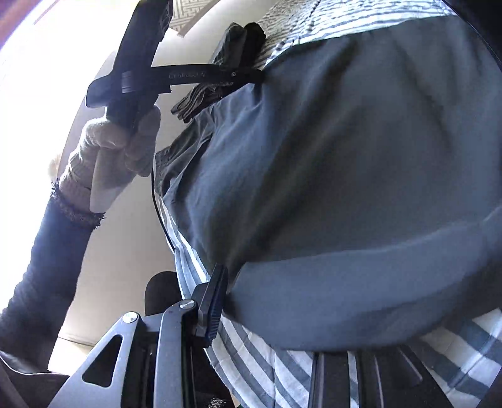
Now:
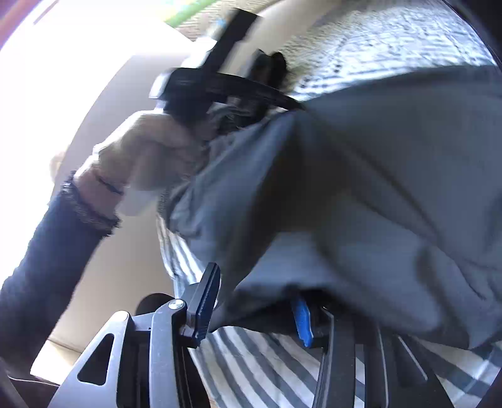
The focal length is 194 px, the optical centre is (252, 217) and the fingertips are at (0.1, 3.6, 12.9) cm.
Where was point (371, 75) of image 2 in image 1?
[342, 27]
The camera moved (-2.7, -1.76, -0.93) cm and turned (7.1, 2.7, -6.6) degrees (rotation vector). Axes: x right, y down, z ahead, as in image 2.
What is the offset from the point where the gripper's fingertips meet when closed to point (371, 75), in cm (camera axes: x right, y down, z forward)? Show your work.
Match in image 1: (342, 27)
Lens distortion: large, but it has little effect on this depth
Corrected for the turn = (342, 27) rotated by (-7.1, -2.7, 6.6) degrees = (340, 82)
Parallax in x = 340 - 371 = -31 px
Pixels from centre = 340 - 252 = 88 px
Depth = (focal length * move right - pixels from centre * move ahead) / parallax = (194 * (-2.7) - 88 * (-0.93)) / (-31) = (-523.8 - (-81.84)) / (-31) = -441.96 / (-31) = 14.3 cm
Right of the camera ≈ 13.6 cm
Down from the camera ≈ -16.1 cm
Offset = (right, down, depth) - fingertips = (13.6, -16.1, 14.3) - (0.1, 3.6, 12.9) = (13.5, -19.7, 1.4) cm
Between the fingers? no
